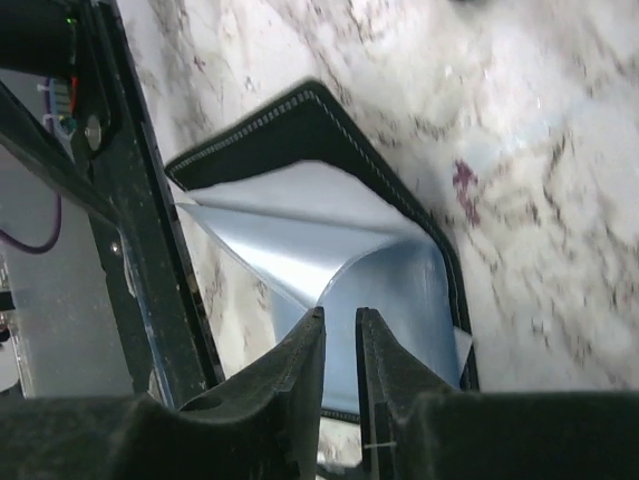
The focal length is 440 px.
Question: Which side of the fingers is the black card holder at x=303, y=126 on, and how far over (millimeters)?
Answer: left 12 mm

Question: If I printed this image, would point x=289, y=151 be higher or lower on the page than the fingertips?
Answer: higher

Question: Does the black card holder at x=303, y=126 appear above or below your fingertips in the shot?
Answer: above

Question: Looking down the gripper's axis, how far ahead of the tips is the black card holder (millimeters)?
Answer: approximately 44 mm

